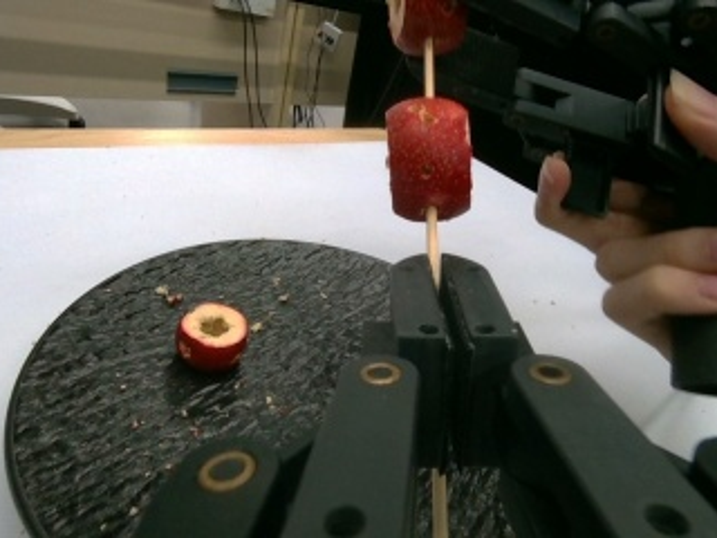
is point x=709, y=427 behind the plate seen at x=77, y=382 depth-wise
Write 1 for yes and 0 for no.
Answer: 1
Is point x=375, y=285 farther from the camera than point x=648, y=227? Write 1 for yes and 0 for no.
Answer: 1
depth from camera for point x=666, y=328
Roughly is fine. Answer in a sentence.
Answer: From the lens, point x=666, y=328 is about 150mm away.
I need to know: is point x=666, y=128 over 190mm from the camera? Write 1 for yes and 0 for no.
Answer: 0
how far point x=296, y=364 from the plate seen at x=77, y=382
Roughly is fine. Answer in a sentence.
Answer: The actual distance between point x=296, y=364 and the plate seen at x=77, y=382 is close to 87mm.
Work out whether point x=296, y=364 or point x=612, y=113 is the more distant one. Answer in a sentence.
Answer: Checking point x=296, y=364 against point x=612, y=113, the farther from the camera turns out to be point x=296, y=364.
